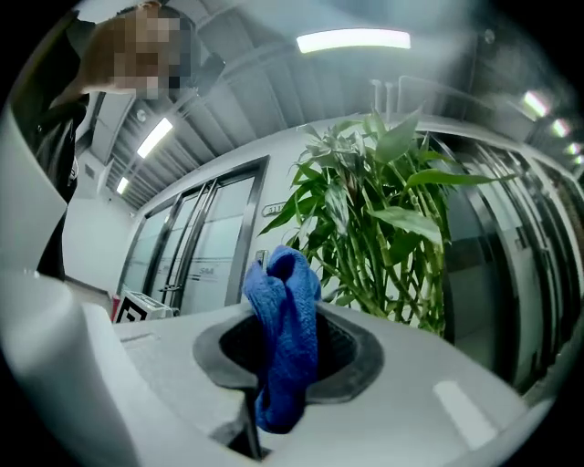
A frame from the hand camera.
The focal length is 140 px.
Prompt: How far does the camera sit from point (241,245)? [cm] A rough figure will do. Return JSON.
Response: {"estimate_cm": 99}

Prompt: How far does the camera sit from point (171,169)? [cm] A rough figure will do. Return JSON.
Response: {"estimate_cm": 230}

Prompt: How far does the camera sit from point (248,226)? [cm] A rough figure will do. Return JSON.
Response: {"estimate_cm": 105}

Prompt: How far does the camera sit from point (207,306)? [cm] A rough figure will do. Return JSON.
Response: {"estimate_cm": 93}

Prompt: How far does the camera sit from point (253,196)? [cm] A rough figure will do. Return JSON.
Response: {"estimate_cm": 120}

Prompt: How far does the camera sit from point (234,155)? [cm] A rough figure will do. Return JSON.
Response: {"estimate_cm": 188}

